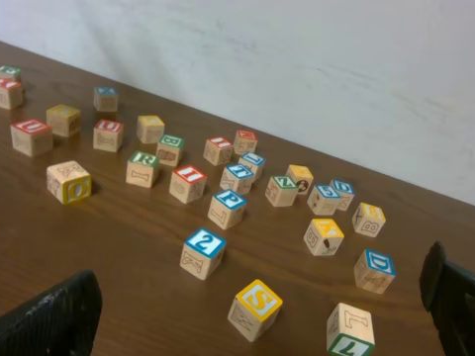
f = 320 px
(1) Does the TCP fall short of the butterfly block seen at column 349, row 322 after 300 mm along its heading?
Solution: No.
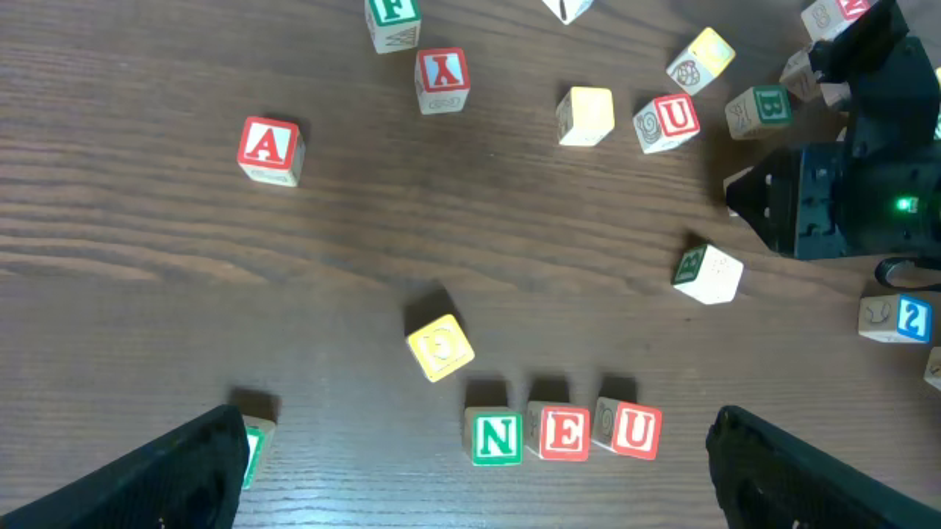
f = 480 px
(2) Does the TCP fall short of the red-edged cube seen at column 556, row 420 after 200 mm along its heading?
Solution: No.
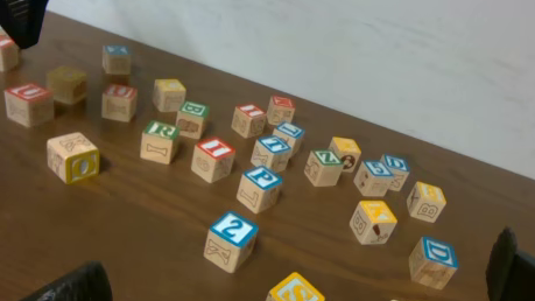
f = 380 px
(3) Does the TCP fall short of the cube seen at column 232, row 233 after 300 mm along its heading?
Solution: No.
